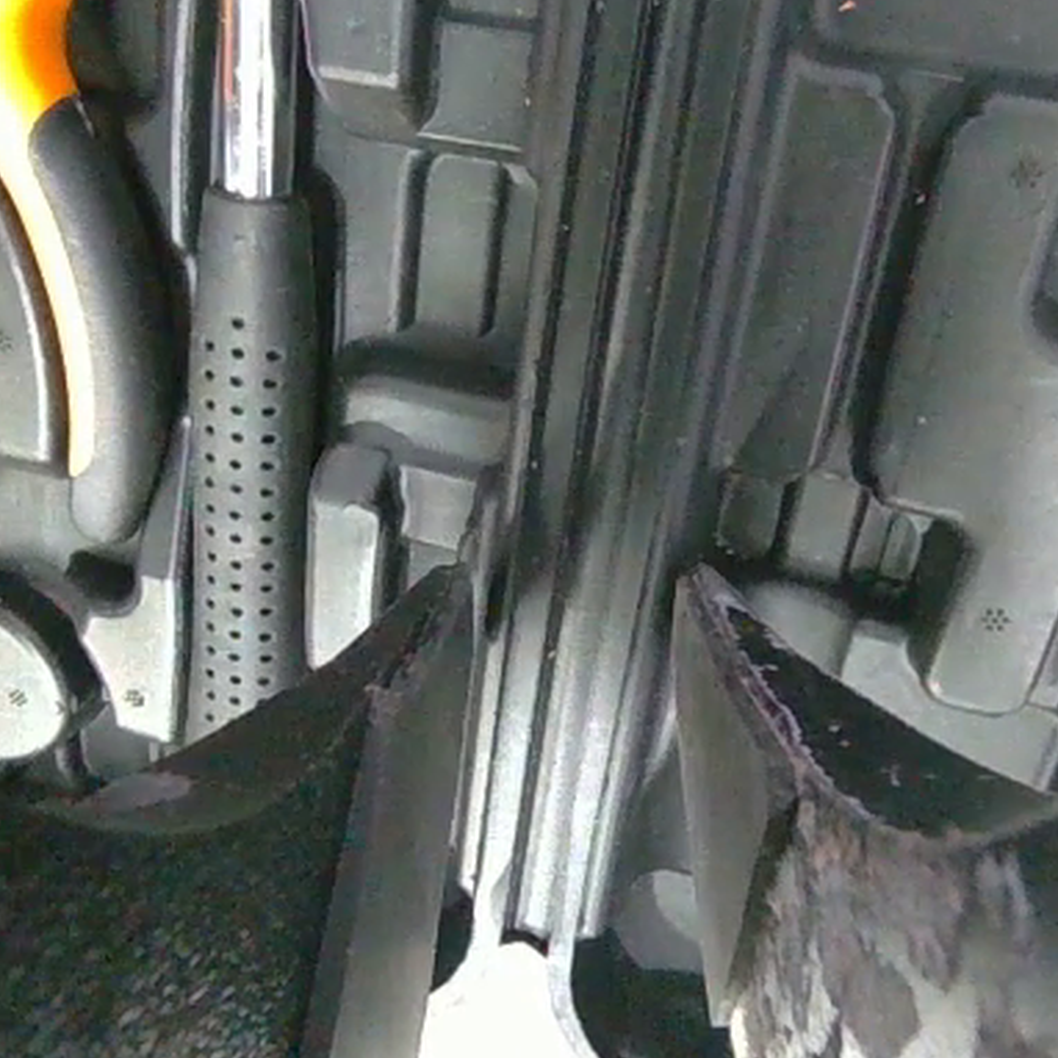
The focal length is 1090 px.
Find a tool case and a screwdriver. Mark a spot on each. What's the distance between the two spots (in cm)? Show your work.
Tool case: at (887, 200), depth ≈ 13.1 cm
Screwdriver: at (253, 325), depth ≈ 15.4 cm
Offset in the image plane ≈ 8.4 cm
Depth offset = 15.4 − 13.1 = 2.3 cm
Straight-line distance = √(offset in the image plane² + depth offset²) = √(8.4² + 2.3²) = 8.7 cm
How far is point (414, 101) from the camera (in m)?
0.136
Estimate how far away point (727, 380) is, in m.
0.141
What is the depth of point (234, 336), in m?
0.155
